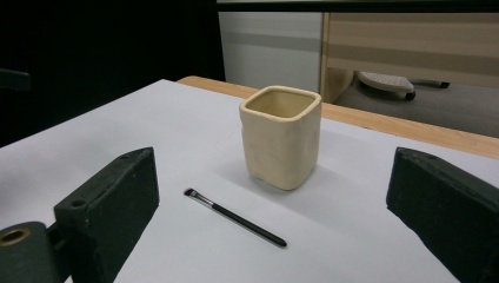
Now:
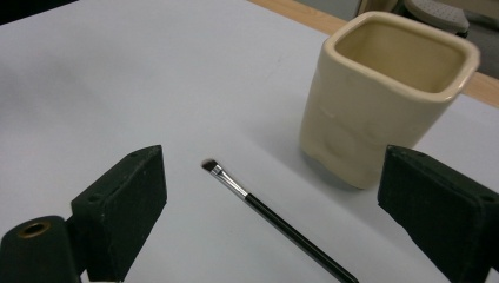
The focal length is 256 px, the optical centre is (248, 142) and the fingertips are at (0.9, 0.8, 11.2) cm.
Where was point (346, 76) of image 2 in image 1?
[251, 118]
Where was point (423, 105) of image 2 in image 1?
[285, 124]
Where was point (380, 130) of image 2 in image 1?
[277, 144]
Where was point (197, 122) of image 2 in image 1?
[180, 169]
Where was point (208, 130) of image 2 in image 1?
[188, 172]
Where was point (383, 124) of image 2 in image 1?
[275, 140]
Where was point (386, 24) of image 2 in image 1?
[279, 91]
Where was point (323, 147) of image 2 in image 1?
[257, 165]
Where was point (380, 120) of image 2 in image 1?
[273, 138]
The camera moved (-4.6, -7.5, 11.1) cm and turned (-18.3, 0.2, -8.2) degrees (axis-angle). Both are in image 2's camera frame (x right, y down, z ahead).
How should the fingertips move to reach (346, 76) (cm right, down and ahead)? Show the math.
In image 1: (251, 118)
Lens distortion: small
Corrected for the turn = (251, 118) rotated by (18.3, -0.2, 8.2) degrees = (260, 31)
Disparity in x = 260 - 346 = -86 px
Pixels from centre = 260 - 248 = 12 px
Depth = (focal length * move right - pixels from centre * move ahead) / disparity = (256 * (-4.6) - 12 * 11.1) / (-86) = (-1177.6 - 133.2) / (-86) = -1310.8 / (-86) = 15.2 cm
Right of the camera = (x - centre x) * depth / focal length = (346 - 248) * 15.2 / 256 = 5.8 cm
Down from the camera = (y - centre y) * depth / focal length = (76 - 142) * 15.2 / 256 = -3.9 cm
Offset = (right, down, depth) - fingertips = (5.8, -3.9, 15.2) - (0.9, 0.8, 11.2) = (4.9, -4.7, 4.0) cm
Is that point where the fingertips would close? no
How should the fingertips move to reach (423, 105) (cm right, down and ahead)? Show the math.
In image 1: (285, 124)
Lens distortion: small
Corrected for the turn = (285, 124) rotated by (18.3, -0.2, 8.2) degrees = (295, 43)
Disparity in x = 295 - 423 = -128 px
Pixels from centre = 295 - 248 = 47 px
Depth = (focal length * move right - pixels from centre * move ahead) / disparity = (256 * (-4.6) - 47 * 11.1) / (-128) = (-1177.6 - 521.7) / (-128) = -1699.3 / (-128) = 13.3 cm
Right of the camera = (x - centre x) * depth / focal length = (423 - 248) * 13.3 / 256 = 9.1 cm
Down from the camera = (y - centre y) * depth / focal length = (105 - 142) * 13.3 / 256 = -1.9 cm
Offset = (right, down, depth) - fingertips = (9.1, -1.9, 13.3) - (0.9, 0.8, 11.2) = (8.2, -2.7, 2.1) cm
Is that point where the fingertips would close? no
